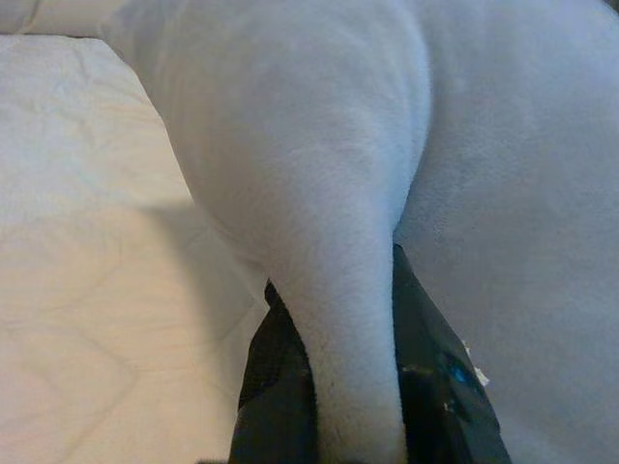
Query: In the actual world, the spot at column 134, row 412 is how far from the spot at column 474, row 212, in m? No need to be exact.
Result: 0.24
Query: In the actual world, the spot at column 505, row 206 is how far from the spot at column 579, row 167, in m? No need to be exact.
Result: 0.02
Query: In the actual world, the spot at column 550, row 159 is how far from the spot at column 572, row 228, in m? No need to be exact.
Result: 0.02
